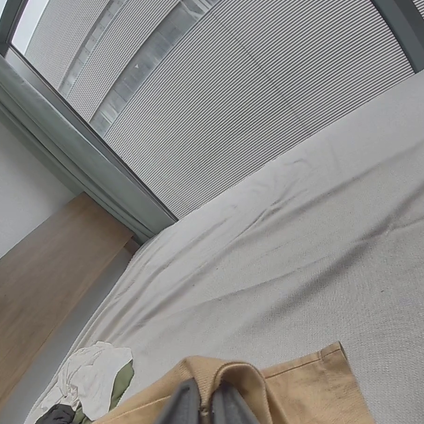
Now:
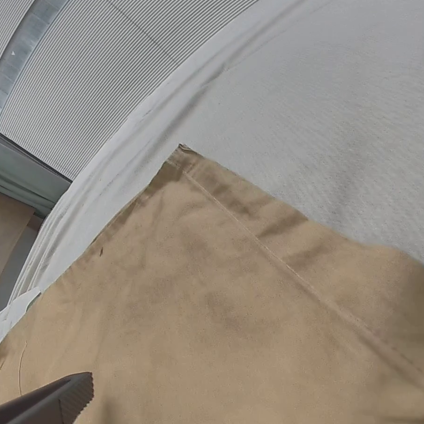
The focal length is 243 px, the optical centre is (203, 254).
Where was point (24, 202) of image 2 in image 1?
[125, 225]
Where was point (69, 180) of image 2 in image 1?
[172, 217]
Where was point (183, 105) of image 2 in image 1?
[332, 246]
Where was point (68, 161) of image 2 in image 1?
[174, 194]
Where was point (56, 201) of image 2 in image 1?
[155, 234]
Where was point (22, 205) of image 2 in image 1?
[123, 227]
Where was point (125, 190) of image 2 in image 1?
[255, 333]
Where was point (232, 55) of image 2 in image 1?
[395, 196]
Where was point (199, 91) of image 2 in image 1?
[355, 239]
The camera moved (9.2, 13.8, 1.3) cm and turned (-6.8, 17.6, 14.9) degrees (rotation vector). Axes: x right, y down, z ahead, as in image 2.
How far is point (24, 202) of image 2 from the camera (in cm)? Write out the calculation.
Same point in image 1: (125, 225)
Lens distortion: too large to triangulate
Depth by eye ~ 110.7 cm
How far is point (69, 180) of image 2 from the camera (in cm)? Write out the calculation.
Same point in image 1: (172, 217)
Lens distortion: too large to triangulate
Depth by eye ~ 116.5 cm
